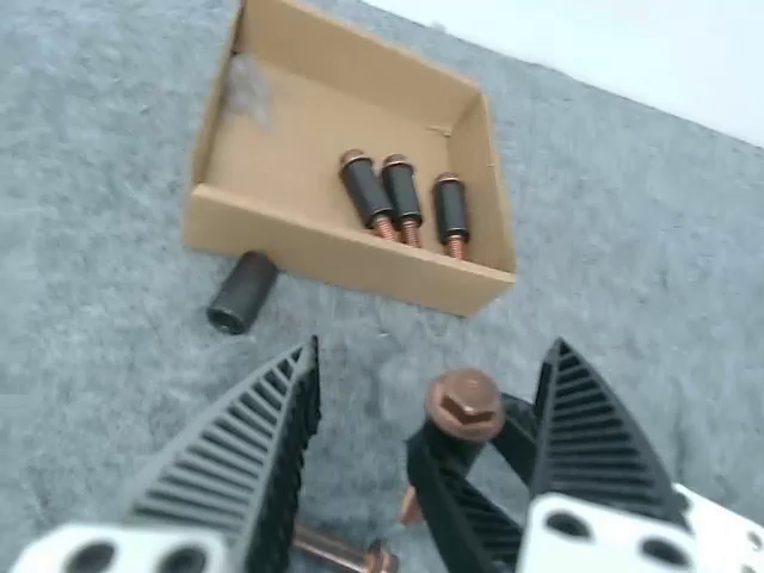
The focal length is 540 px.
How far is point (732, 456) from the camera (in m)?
0.325
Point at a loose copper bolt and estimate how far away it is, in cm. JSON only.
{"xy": [347, 554], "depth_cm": 19.5}
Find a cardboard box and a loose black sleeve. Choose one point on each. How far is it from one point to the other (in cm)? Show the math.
Cardboard box: at (336, 253), depth ≈ 24.5 cm
Loose black sleeve: at (241, 290), depth ≈ 22.8 cm
Offset across the image ≈ 4.2 cm
Depth offset = 24.5 - 22.8 = 1.7 cm
Total distance = sqrt(offset across the image^2 + depth offset^2) = sqrt(4.2^2 + 1.7^2) = 4.5 cm
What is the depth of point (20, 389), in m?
0.187
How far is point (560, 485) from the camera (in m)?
0.081
